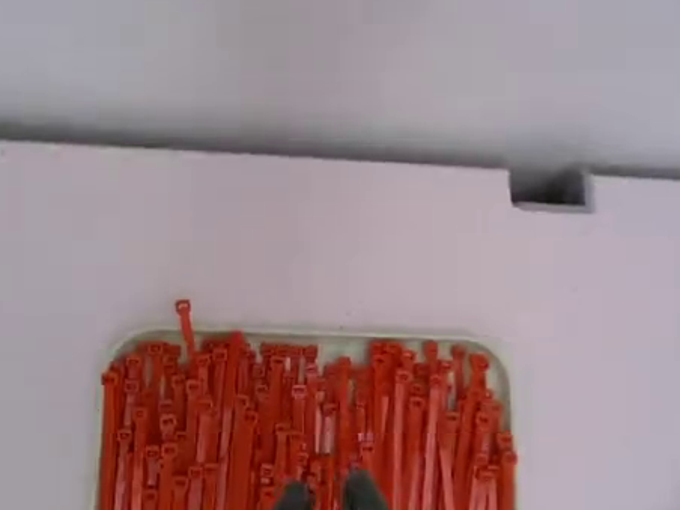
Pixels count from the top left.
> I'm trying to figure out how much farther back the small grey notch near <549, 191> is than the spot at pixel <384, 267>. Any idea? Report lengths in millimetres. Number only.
76
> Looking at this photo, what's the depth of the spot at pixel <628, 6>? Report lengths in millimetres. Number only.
318
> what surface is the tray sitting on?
a pale, whitish tabletop
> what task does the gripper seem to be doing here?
probably picking cable ties from a tray
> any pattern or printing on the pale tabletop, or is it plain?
The tabletop looks plain, with no clear pattern or printing.
